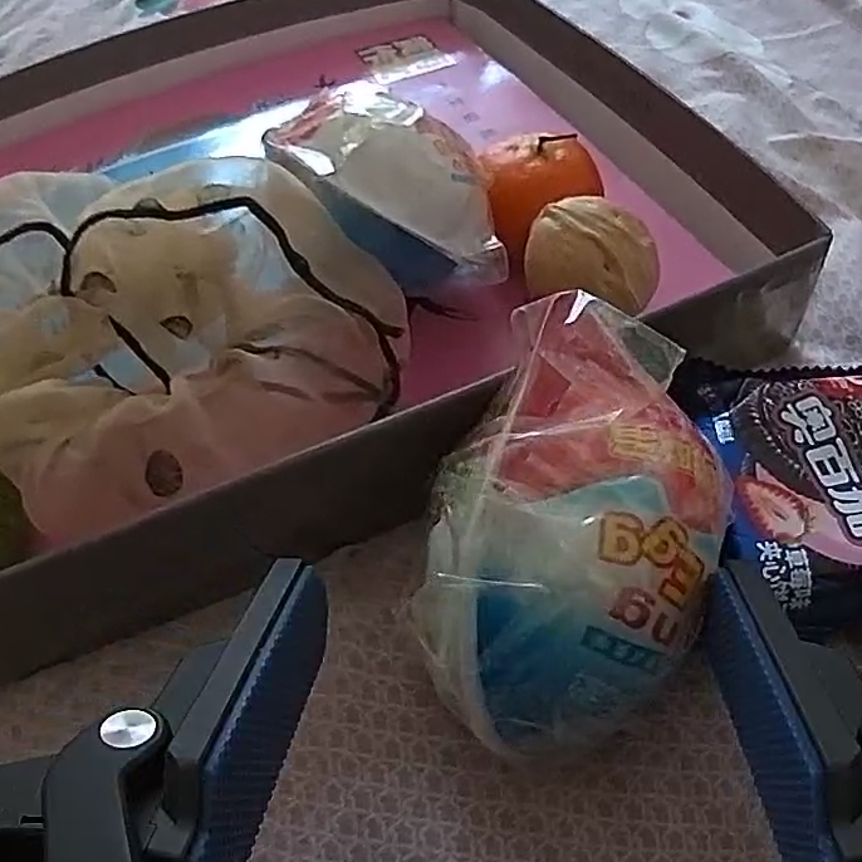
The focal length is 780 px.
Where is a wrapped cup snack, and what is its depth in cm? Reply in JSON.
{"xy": [586, 530], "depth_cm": 11.1}
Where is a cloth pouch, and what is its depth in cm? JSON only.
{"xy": [157, 316], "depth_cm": 15.5}
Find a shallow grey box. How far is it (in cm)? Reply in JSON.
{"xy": [235, 554], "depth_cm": 14.1}
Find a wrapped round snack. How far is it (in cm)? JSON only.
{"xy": [385, 176], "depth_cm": 16.5}
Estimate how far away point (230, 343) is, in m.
0.155
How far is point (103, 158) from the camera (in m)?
0.247
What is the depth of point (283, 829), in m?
0.118
